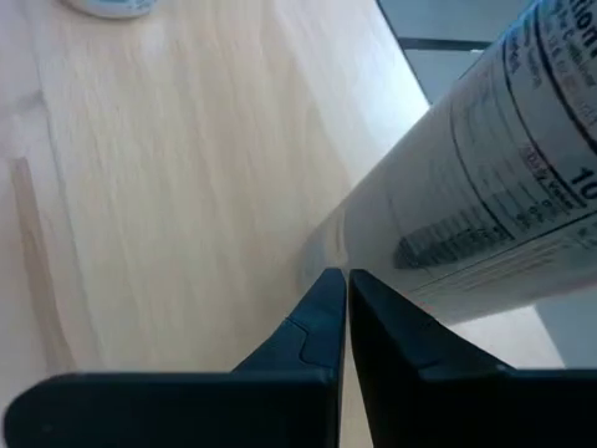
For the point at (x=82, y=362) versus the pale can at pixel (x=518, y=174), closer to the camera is the pale can at pixel (x=518, y=174).
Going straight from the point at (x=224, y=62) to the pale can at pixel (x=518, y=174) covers 6.6 inches.
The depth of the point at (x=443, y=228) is 3.7 inches.
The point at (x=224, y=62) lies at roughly 8.0 inches from the camera.
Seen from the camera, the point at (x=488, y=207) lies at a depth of 3.3 inches.
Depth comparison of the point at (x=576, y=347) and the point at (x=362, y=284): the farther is the point at (x=576, y=347).
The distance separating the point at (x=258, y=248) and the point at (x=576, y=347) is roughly 69.6 inches.
